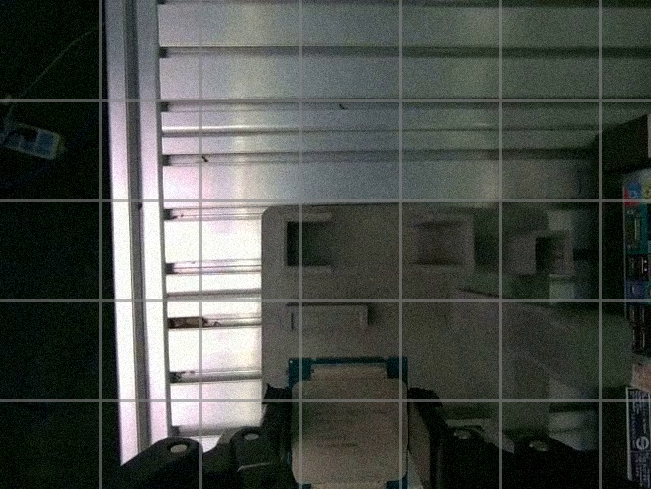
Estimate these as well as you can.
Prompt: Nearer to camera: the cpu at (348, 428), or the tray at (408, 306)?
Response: cpu

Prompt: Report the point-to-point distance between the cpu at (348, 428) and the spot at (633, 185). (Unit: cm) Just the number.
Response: 27.9

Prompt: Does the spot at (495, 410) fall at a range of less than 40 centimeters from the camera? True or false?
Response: True

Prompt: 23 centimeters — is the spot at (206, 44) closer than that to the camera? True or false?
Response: False

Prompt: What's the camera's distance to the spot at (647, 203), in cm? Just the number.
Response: 27.7

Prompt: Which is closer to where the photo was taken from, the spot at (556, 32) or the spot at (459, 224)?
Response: spot at (459, 224)

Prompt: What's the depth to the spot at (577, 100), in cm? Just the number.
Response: 31.5

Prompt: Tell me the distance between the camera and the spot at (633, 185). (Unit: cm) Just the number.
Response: 28.7

